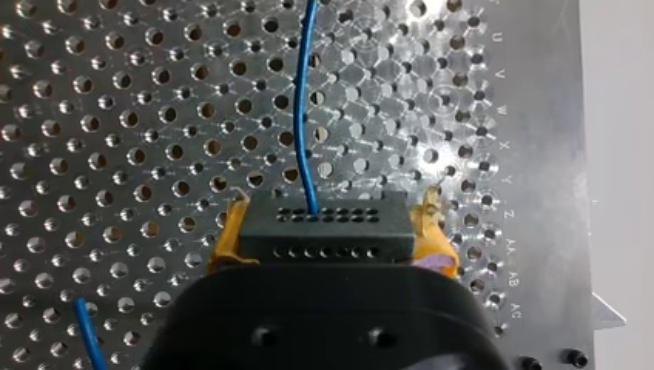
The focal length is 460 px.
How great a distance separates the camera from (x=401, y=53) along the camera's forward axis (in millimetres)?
262

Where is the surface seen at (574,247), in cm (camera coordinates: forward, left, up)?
(29.2, -15.3, -3.1)

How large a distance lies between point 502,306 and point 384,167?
11.9cm

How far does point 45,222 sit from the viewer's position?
0.26m

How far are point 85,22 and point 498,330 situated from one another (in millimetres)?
303

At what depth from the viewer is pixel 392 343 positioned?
7.4 cm

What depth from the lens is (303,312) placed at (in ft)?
0.26

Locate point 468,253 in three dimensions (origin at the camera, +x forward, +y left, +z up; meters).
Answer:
(0.287, -0.086, -0.034)

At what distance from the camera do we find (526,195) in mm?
282

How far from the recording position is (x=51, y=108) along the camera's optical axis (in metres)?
0.25

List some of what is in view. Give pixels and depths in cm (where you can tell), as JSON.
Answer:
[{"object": "blue cable", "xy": [300, 116]}, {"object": "black connector", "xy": [323, 224], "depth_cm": 11.2}]

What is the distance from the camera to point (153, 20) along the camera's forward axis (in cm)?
25.1

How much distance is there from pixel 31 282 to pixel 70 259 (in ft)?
0.07

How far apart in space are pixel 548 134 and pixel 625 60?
0.08 meters

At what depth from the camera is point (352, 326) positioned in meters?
0.07
